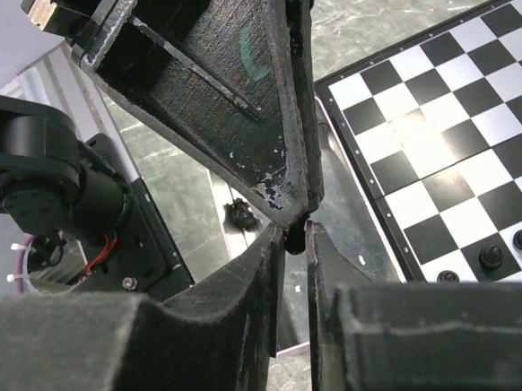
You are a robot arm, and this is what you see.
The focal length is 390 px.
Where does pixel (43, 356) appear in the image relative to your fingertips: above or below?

below

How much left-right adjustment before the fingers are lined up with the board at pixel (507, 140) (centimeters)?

right by 16.6 cm

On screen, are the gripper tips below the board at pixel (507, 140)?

yes

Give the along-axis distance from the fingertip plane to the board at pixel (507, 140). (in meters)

~0.150 m

